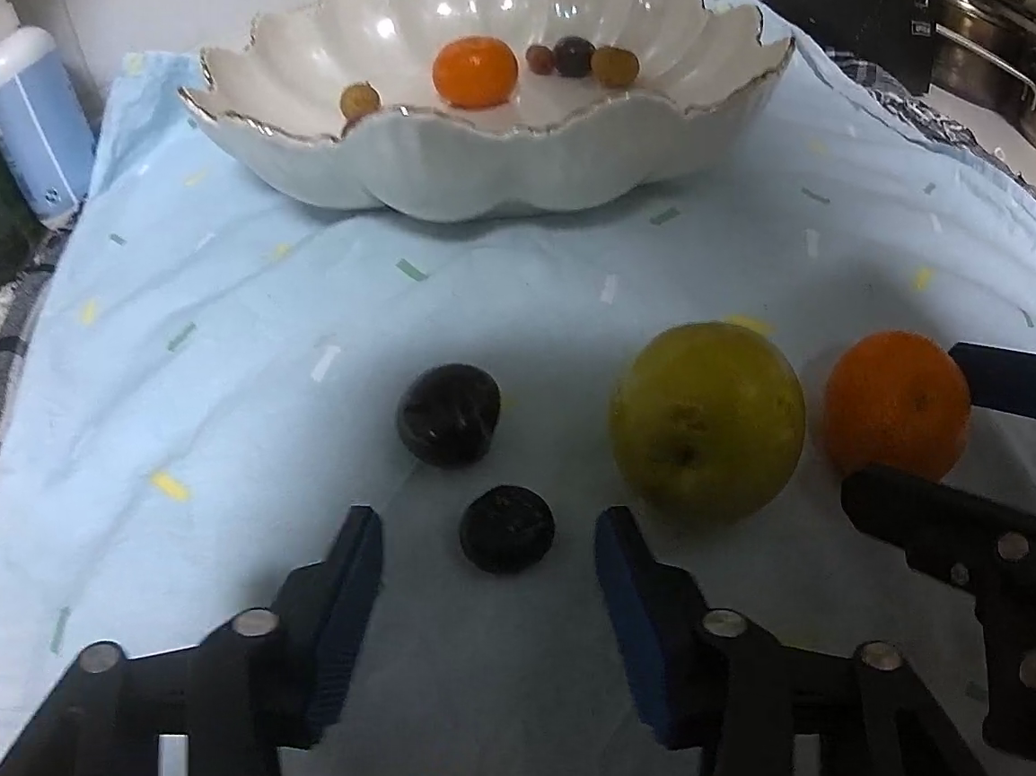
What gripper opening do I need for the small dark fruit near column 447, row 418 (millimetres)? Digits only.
25
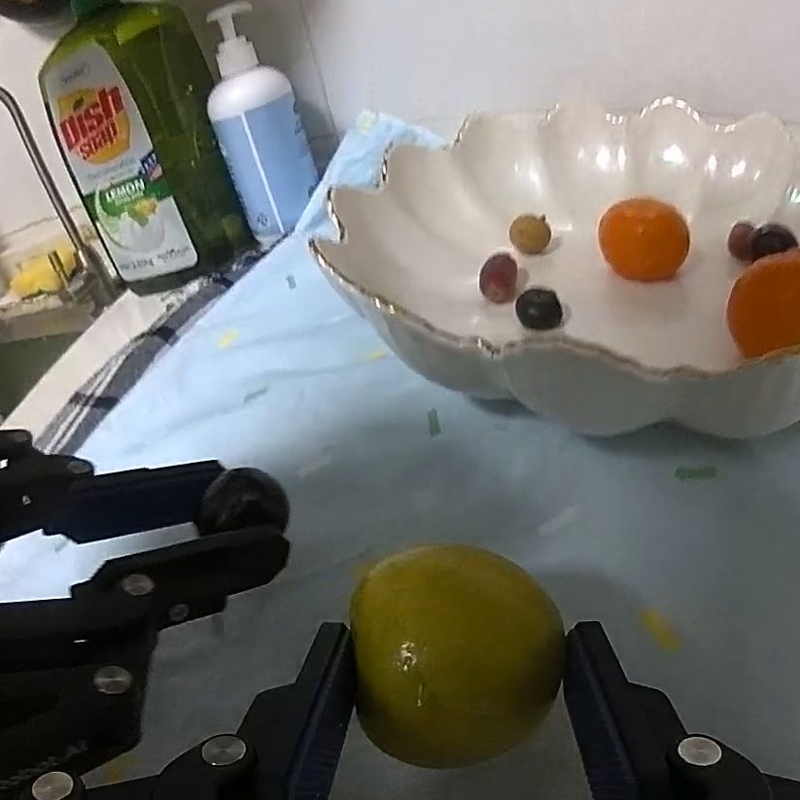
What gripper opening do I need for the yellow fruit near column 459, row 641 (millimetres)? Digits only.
40
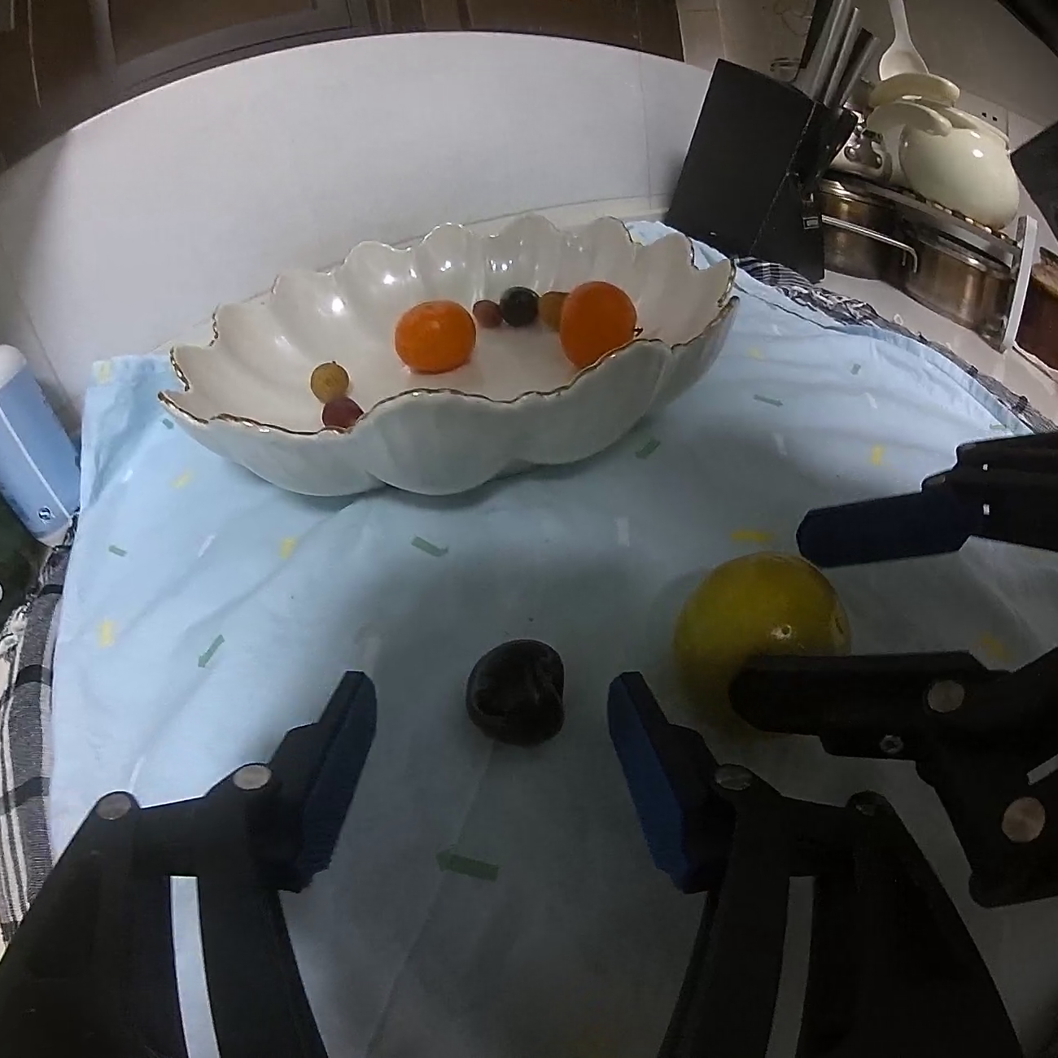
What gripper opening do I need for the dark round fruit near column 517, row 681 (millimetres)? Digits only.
25
